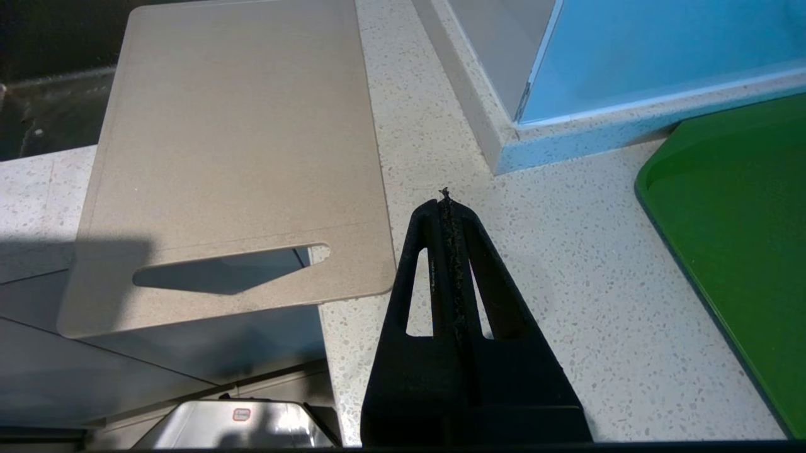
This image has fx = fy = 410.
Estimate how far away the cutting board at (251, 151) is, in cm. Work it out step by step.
True span ≈ 24.4 cm
Edge pixels: (91, 175), (374, 134)
Apparent span = √((374 − 91)² + (175 − 134)²) = 286 px
Depth = focal length × true span / apparent span = 410 × 24.4 / 286 = 35.0 cm
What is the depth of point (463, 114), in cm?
38.6
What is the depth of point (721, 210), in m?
0.358
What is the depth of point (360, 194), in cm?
33.9
